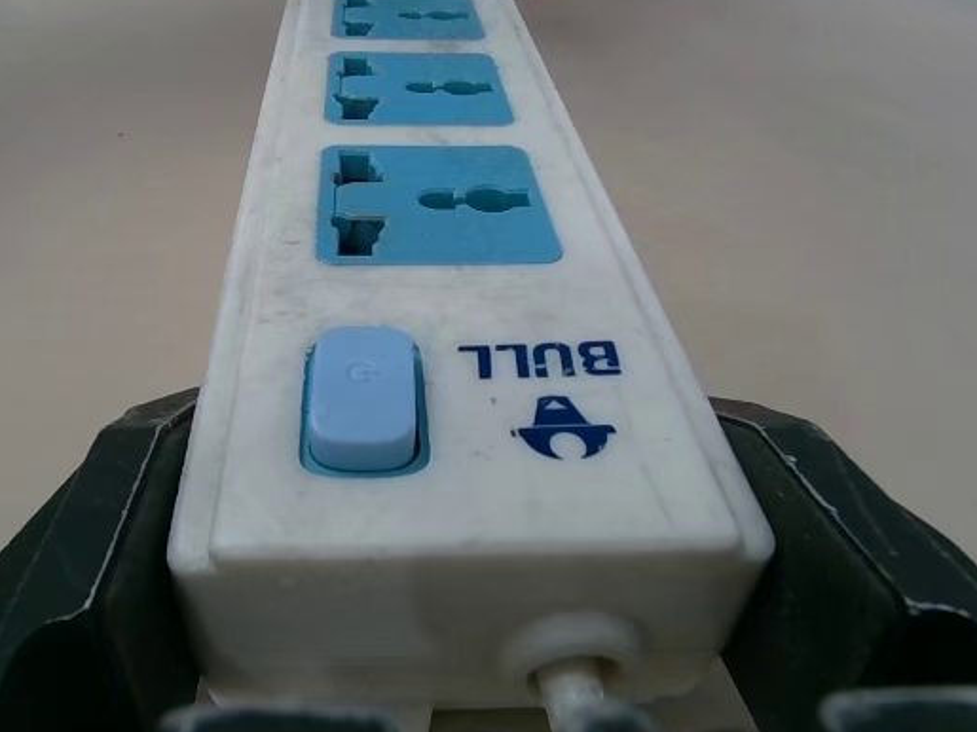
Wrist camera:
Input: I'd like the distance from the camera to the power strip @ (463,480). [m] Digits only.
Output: 0.067
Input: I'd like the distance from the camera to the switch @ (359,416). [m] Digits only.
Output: 0.069
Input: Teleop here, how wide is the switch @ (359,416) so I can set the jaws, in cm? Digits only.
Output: 1.0
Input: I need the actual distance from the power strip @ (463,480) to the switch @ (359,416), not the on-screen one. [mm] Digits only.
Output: 11
